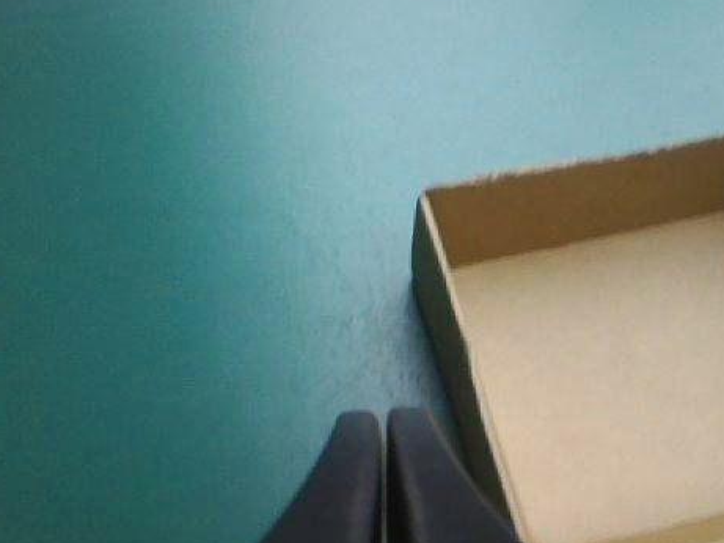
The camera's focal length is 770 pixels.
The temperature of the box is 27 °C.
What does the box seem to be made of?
It looks like it is made of cardboard.
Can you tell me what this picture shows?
An open, empty-looking brown box sits on a plain teal surface, with two dark gripper fingers at the bottom edge of the view.
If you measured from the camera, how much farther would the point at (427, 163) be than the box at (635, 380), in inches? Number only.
2.8
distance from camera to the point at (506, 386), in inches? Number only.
17.7
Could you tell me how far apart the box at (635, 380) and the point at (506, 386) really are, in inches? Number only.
2.9
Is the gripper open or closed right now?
Closed, or very nearly so
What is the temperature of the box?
27 °C
